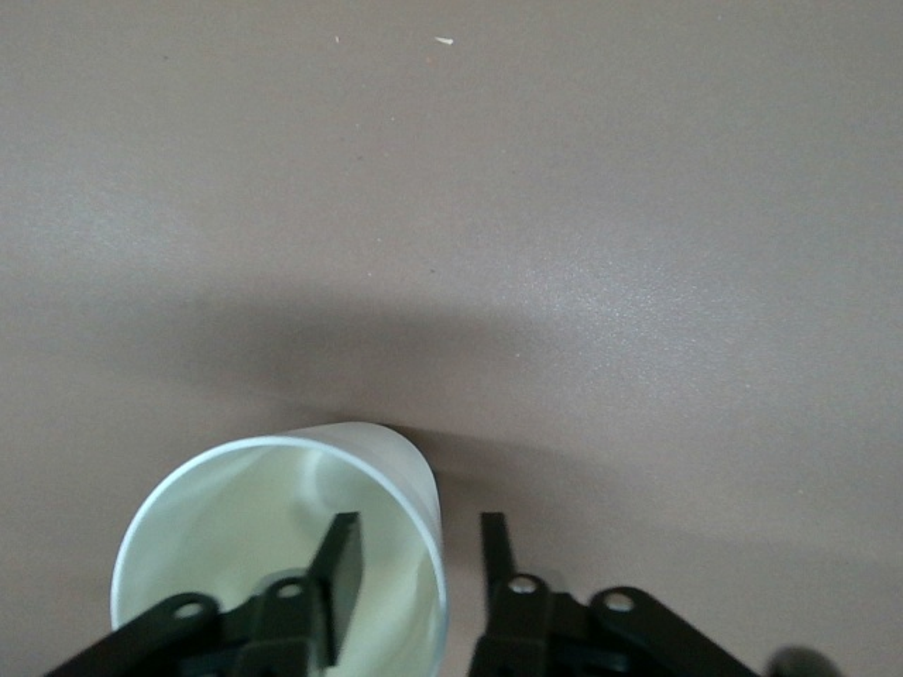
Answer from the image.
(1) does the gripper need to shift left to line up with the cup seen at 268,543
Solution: Yes.
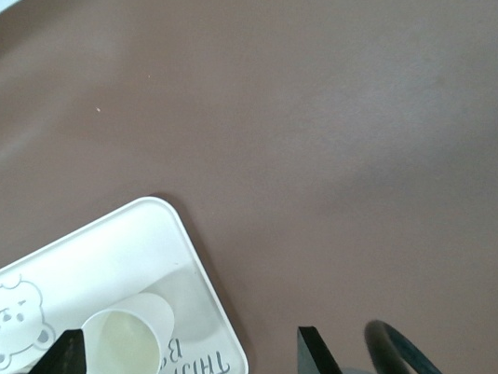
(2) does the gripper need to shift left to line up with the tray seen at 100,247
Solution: Yes.
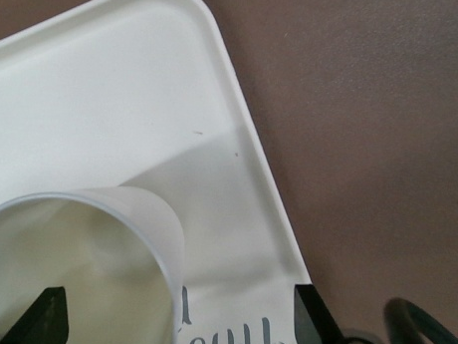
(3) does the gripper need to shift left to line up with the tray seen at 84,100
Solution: Yes.
